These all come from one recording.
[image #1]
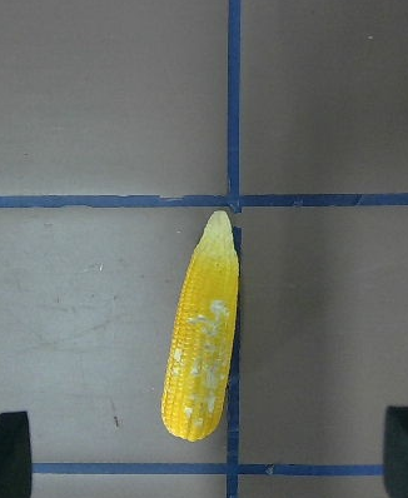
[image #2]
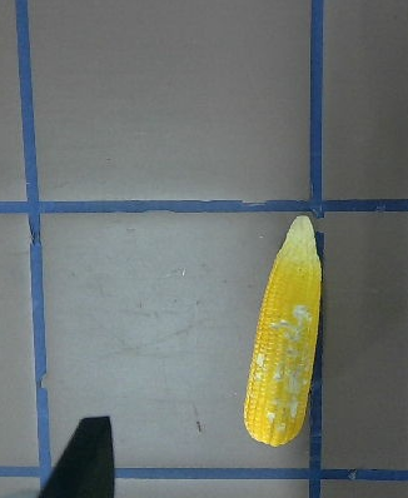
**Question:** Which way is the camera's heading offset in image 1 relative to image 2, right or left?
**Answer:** right

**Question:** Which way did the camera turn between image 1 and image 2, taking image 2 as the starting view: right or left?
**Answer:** right

